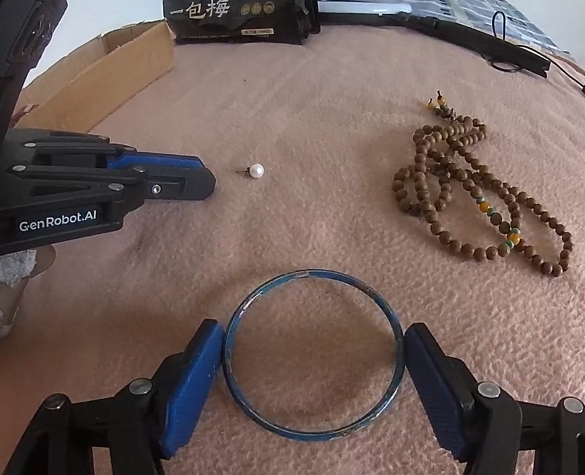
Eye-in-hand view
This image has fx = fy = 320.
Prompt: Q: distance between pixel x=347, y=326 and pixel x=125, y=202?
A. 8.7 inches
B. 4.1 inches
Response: B

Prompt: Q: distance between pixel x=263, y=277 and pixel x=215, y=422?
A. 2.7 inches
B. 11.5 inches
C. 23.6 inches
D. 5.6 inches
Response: A

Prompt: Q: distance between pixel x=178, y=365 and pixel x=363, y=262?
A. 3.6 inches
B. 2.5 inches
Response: A

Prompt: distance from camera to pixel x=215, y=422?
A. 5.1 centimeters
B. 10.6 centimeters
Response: B

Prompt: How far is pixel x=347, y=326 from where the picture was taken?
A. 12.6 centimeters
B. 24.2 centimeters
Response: A

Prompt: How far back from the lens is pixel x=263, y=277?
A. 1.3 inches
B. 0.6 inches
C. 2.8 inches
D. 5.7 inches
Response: D

